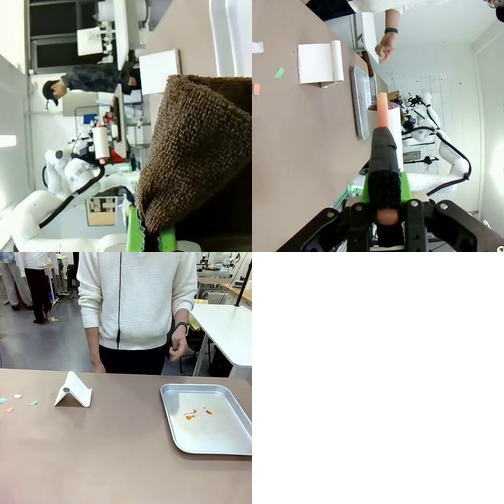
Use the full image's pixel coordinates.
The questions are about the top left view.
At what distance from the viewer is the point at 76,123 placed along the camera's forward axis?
6.081m

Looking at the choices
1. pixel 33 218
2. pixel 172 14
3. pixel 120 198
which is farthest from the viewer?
pixel 120 198

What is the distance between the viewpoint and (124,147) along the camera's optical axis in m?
2.501

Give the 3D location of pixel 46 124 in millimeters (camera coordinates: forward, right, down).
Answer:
(5966, -1575, -30)

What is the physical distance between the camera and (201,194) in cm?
12.0

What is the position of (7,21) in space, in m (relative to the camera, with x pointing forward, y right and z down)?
(5.596, -2.335, -2.130)

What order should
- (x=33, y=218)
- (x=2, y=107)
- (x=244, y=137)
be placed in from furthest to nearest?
(x=2, y=107)
(x=33, y=218)
(x=244, y=137)

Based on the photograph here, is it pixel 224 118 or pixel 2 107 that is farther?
pixel 2 107

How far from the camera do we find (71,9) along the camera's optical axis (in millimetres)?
6110

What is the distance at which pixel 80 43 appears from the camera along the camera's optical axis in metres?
5.256

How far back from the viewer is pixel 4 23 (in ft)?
18.337

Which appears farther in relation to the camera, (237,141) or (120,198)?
(120,198)

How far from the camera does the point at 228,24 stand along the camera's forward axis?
0.474 metres

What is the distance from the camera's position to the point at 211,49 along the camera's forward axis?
56.6cm

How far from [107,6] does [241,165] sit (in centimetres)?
535.6

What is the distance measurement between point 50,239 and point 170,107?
3.367 ft

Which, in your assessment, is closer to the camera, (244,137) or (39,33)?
(244,137)

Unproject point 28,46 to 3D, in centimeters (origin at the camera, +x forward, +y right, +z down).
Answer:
(598.1, -199.2, -166.3)

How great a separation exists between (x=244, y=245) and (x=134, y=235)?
5.8cm

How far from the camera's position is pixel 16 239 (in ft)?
3.347

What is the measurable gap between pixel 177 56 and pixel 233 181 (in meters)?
0.683

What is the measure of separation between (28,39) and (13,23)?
454 mm

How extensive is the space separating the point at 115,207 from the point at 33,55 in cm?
408.1
